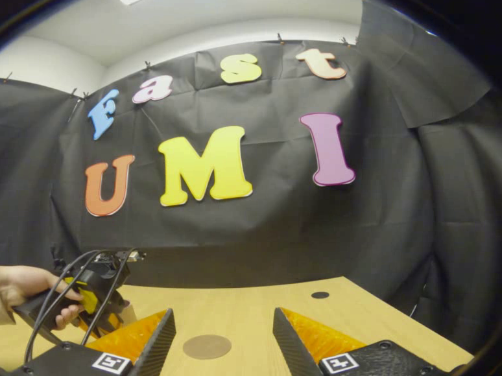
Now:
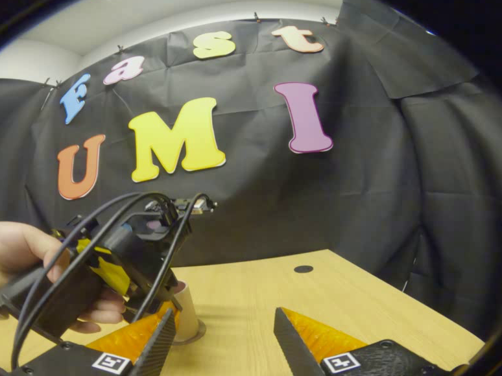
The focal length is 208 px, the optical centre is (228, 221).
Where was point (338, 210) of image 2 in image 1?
[356, 240]
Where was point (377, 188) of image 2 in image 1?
[393, 219]
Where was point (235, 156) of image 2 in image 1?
[261, 187]
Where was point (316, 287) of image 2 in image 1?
[330, 312]
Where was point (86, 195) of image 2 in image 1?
[114, 214]
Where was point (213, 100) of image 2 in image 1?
[241, 129]
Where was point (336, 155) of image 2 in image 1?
[357, 187]
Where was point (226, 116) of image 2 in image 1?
[254, 146]
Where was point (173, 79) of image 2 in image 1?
[202, 104]
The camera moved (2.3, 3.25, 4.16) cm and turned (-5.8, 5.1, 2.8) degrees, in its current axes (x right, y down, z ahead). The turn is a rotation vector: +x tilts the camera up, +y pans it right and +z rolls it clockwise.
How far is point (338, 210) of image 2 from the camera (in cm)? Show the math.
In image 1: (356, 240)
Lens distortion: too large to triangulate
Depth ≈ 60.9 cm
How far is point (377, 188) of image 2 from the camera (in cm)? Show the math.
In image 1: (393, 219)
Lens distortion: too large to triangulate
Depth ≈ 56.5 cm
